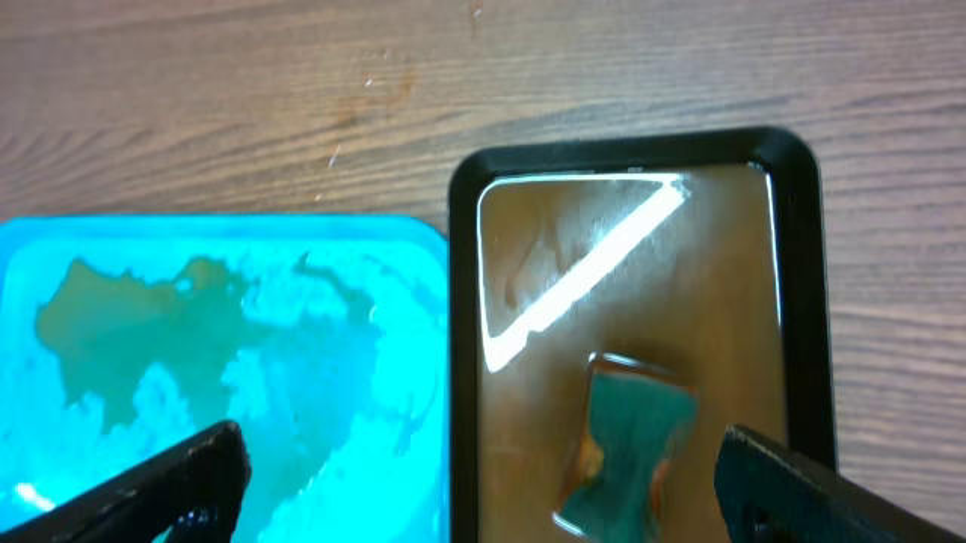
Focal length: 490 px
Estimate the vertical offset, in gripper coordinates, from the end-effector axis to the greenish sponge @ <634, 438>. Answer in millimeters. Move the gripper 115 mm down.
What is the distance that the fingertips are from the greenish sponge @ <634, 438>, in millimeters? That's about 187 mm.
